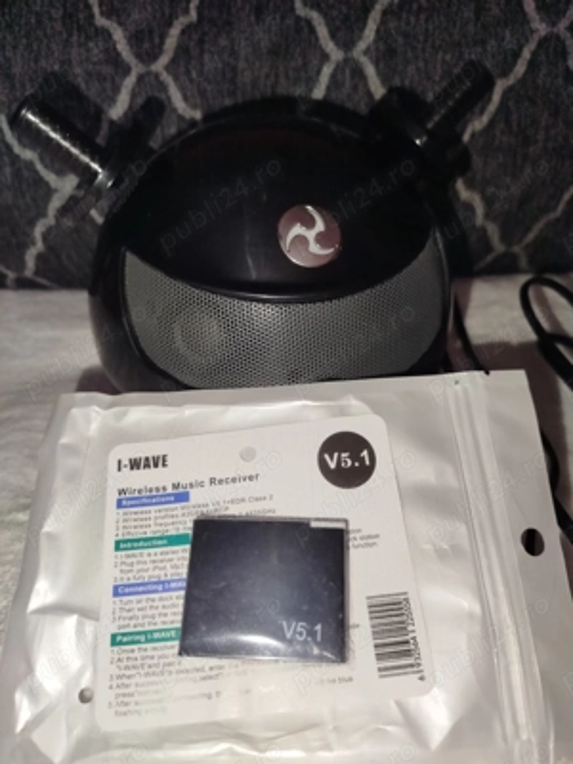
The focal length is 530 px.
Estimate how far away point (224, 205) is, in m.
0.168
